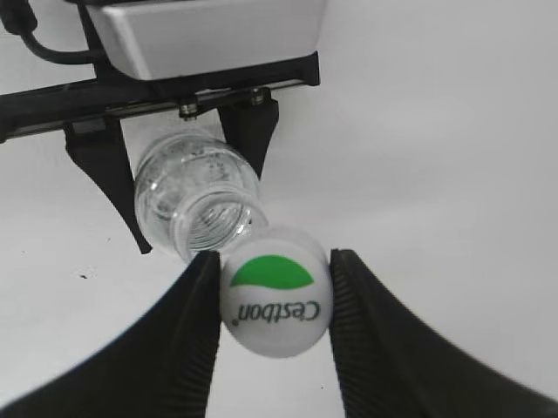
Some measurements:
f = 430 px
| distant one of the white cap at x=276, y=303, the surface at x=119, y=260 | the surface at x=119, y=260 |
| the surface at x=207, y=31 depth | 124 millimeters |
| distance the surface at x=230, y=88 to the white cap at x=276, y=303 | 128 millimeters |
